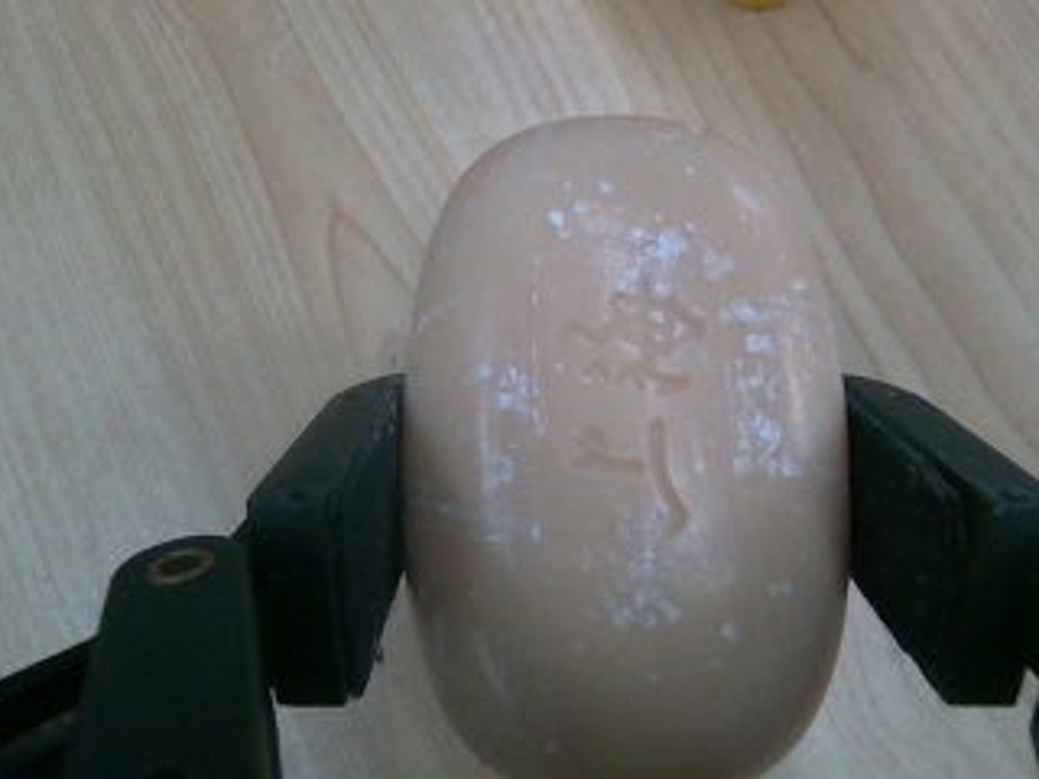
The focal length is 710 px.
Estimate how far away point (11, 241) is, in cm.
15.0
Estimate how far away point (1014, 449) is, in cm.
15.1
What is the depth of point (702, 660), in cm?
7.2
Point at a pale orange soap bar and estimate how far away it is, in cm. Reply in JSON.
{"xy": [625, 433], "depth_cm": 7.5}
